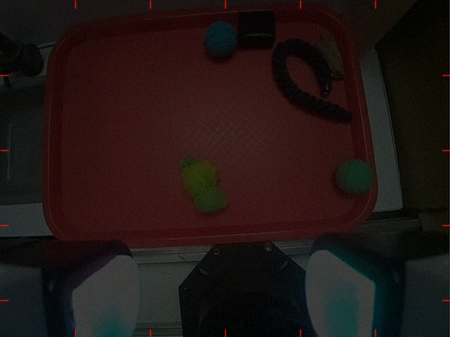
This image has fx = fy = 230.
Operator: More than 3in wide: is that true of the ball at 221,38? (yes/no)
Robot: no
